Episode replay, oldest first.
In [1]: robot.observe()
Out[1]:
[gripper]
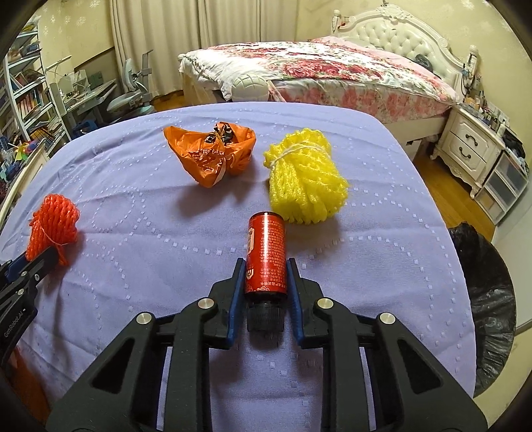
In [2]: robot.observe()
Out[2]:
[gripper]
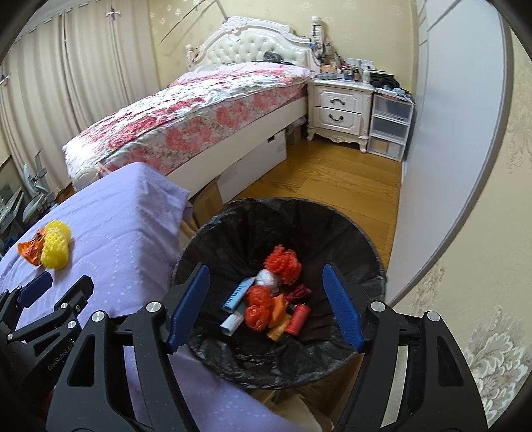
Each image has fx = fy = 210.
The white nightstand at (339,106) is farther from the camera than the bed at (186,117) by 66 cm.
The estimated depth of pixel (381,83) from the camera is 114 cm.
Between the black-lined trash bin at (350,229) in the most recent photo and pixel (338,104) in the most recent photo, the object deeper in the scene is pixel (338,104) in the most recent photo.
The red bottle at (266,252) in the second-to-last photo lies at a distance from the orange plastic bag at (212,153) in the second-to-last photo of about 9 cm.
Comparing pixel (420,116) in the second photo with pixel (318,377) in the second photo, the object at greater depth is pixel (420,116) in the second photo.
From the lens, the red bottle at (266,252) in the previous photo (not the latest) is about 11 cm away.
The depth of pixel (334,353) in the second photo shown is 16 cm.
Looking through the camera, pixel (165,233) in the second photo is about 29 cm away.
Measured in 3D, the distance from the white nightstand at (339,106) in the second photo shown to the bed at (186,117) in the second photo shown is 120 cm.
